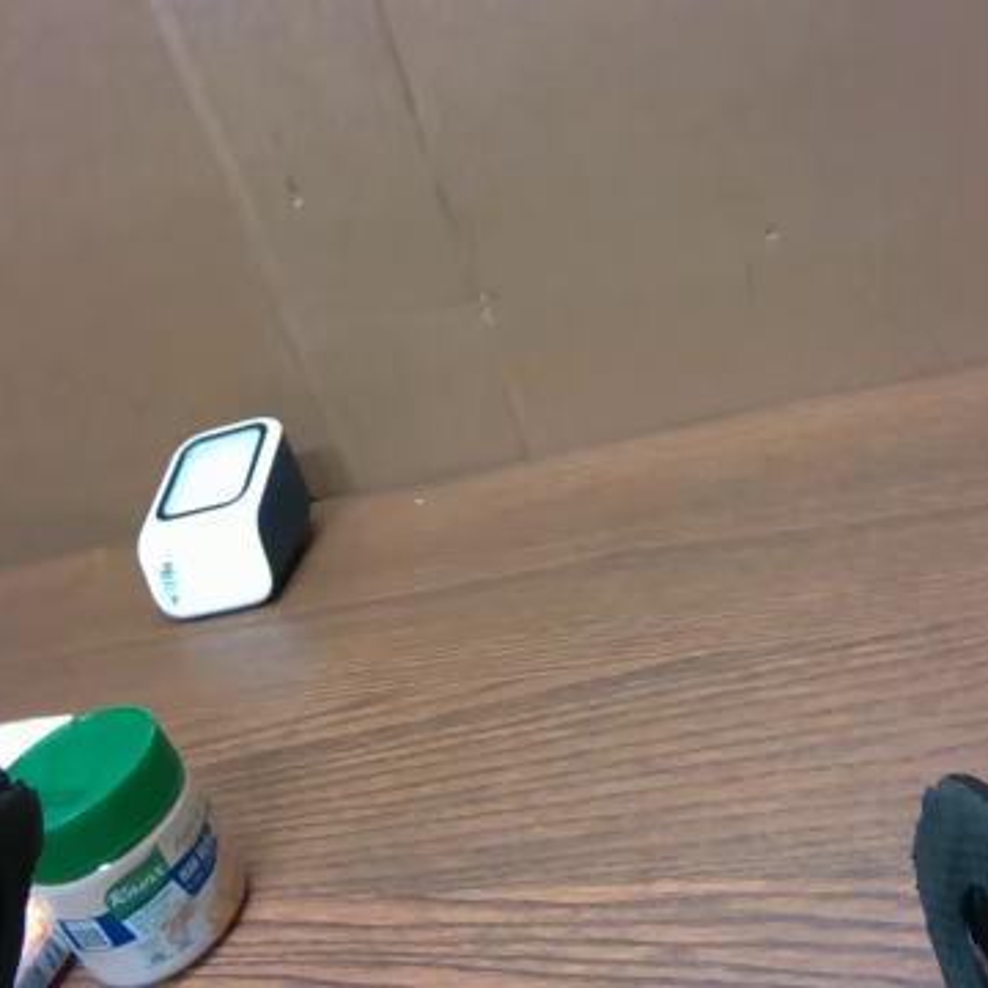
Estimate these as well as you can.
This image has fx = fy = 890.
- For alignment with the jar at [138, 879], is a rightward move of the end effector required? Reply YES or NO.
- NO
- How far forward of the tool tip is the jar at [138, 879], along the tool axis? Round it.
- 15 cm.
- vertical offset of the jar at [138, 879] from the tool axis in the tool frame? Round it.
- 18 cm down.
